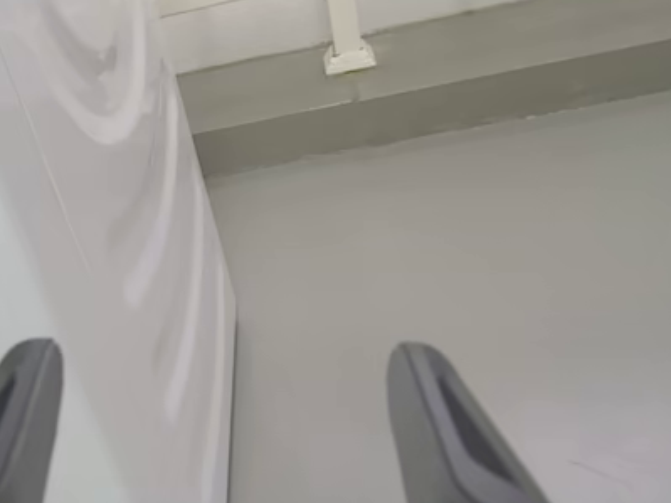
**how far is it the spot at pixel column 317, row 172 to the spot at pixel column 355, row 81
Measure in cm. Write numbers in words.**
sixteen centimetres

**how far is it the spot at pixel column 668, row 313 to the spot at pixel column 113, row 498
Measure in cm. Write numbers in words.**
fifty-eight centimetres

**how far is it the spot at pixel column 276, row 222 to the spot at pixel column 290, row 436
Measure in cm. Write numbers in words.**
thirty-eight centimetres

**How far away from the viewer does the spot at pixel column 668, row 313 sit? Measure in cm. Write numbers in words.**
eighty-two centimetres

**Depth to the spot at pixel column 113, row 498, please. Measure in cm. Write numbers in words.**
forty-three centimetres

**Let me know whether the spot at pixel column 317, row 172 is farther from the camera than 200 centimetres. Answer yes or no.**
no

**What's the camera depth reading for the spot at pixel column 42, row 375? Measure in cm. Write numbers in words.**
nine centimetres

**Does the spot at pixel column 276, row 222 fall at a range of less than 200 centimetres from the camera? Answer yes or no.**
yes

